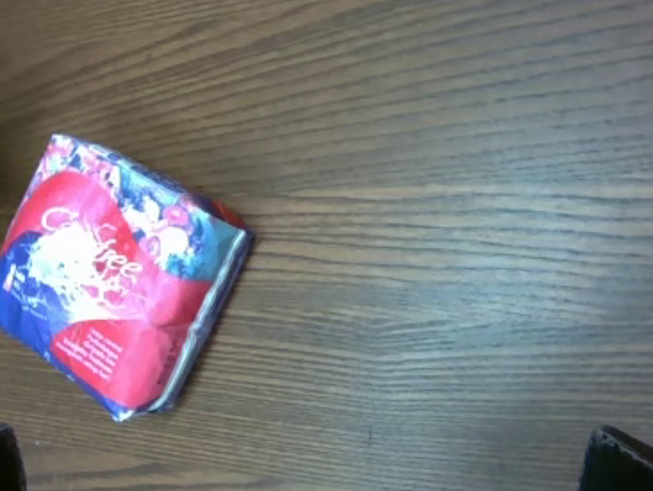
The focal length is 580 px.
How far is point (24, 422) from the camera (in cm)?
39.1
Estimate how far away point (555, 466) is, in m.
0.275
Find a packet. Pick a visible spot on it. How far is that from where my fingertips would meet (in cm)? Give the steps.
Where the fingertips would meet: pixel (296, 458), depth: about 9.5 cm
Packet: pixel (122, 256), depth: about 30.8 cm
Forward = object depth - fingertip depth = 30.8 - 9.5 = 21.3 cm
Right of the fingertips: about -9.3 cm
Down from the fingertips: about -2.9 cm
Straight-line distance = sqrt(forward^2 + right^2 + down^2) = sqrt(21.3^2 + (-9.3)^2 + (-2.9)^2) = 23.4 cm
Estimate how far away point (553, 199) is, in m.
0.293
